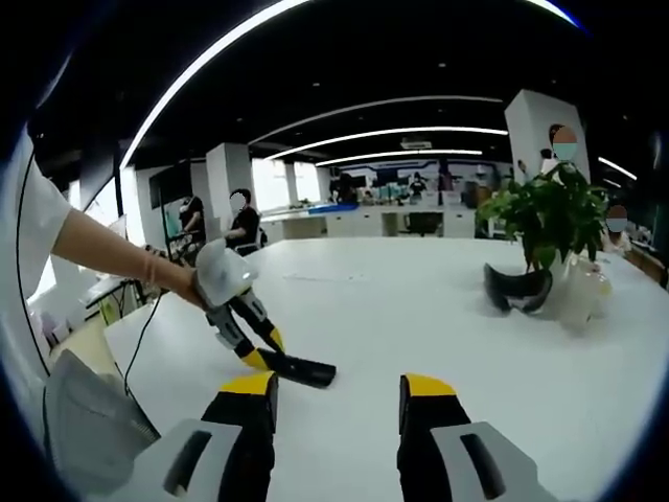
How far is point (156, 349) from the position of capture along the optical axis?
1.136ft

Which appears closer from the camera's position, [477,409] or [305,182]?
[477,409]

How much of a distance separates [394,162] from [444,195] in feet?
7.038

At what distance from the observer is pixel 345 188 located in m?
3.580

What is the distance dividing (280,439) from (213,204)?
418.0 cm

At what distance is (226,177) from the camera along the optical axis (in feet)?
10.522

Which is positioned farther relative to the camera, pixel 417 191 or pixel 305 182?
pixel 305 182

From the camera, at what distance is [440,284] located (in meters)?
0.529

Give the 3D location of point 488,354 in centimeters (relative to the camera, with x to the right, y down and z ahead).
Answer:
(24.1, 13.7, 26.9)

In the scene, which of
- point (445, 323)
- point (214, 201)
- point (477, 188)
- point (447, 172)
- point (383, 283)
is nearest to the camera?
point (445, 323)

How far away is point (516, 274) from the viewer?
0.502m

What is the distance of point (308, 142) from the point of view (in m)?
4.304

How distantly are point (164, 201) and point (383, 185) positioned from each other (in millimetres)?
4275

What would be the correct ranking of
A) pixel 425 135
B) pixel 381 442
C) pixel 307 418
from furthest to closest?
1. pixel 425 135
2. pixel 307 418
3. pixel 381 442

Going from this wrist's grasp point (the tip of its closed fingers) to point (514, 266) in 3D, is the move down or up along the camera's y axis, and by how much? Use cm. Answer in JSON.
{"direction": "up", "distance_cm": 6.1}

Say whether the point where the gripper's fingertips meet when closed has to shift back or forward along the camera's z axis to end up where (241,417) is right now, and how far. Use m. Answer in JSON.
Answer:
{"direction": "back", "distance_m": 0.065}

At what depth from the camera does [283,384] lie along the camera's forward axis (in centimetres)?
28.3

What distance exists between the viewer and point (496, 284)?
36.0 cm

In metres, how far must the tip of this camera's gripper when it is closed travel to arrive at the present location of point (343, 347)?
0.239

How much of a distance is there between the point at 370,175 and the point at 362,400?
5.104 m

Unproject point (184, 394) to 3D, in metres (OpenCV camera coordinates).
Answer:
(-0.240, 0.201, 0.244)

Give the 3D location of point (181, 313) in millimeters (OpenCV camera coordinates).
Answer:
(-450, 132, 516)

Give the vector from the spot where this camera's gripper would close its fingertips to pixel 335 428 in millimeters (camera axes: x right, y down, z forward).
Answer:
(-13, 131, 79)

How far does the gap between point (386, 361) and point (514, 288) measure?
1.132ft

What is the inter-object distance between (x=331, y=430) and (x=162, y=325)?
1.746 feet

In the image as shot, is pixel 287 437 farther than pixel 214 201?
No

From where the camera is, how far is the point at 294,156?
4.761m
